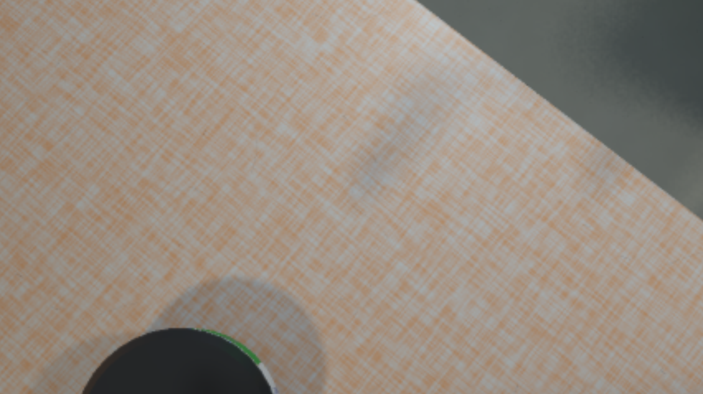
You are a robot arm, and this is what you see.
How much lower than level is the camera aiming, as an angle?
77°
